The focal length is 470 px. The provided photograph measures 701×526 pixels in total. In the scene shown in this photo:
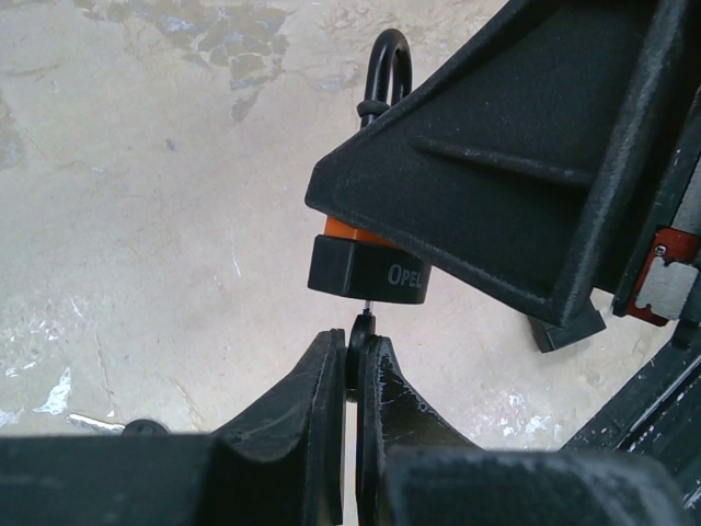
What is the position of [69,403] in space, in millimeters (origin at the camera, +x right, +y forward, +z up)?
(-183, 317, -92)

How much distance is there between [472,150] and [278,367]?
27.8 cm

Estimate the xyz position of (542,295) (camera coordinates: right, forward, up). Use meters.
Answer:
(0.033, 0.080, -0.006)

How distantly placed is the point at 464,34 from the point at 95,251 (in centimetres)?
37.5

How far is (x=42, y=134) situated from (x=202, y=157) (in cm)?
11.2

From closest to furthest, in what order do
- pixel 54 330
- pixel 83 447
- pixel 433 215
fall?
pixel 83 447 → pixel 433 215 → pixel 54 330

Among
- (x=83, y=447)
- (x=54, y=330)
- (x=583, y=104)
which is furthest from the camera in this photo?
(x=54, y=330)

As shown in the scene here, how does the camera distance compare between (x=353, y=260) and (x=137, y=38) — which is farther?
(x=137, y=38)

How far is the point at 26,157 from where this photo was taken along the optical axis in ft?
1.153

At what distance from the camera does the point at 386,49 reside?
13.6 centimetres

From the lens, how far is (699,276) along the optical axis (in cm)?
7.0

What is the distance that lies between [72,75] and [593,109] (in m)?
0.403

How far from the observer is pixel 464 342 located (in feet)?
1.230

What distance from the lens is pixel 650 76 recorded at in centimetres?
6.7

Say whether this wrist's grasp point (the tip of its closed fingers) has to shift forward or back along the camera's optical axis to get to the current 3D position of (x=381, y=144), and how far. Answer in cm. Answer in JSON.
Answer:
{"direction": "back", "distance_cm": 3.1}

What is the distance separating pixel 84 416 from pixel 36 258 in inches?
4.47

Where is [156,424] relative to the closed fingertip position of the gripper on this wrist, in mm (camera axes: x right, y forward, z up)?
(-131, 172, -82)

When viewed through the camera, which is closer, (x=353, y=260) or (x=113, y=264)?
(x=353, y=260)

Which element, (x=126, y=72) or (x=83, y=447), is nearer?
(x=83, y=447)

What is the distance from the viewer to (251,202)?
0.372 m

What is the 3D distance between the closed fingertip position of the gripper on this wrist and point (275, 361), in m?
0.210

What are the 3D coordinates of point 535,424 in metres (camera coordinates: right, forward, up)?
(0.149, 0.369, -0.130)

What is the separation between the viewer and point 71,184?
35.2 centimetres

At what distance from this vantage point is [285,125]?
39.3 cm

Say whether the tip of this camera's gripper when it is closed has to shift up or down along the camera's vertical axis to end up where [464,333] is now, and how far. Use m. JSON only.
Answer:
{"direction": "down", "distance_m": 0.032}

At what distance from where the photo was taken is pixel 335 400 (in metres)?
0.090

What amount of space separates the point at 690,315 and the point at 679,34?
43 mm
